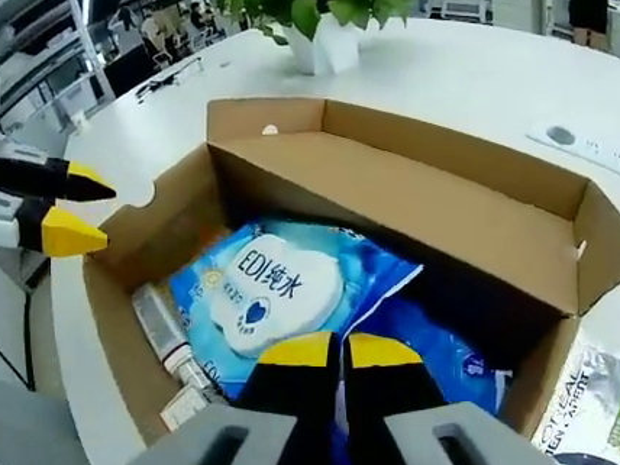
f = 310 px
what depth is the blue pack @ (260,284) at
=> 171 millimetres
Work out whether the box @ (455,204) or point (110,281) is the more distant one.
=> point (110,281)
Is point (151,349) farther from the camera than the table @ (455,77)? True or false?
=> false
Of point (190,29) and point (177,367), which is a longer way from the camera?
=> point (190,29)
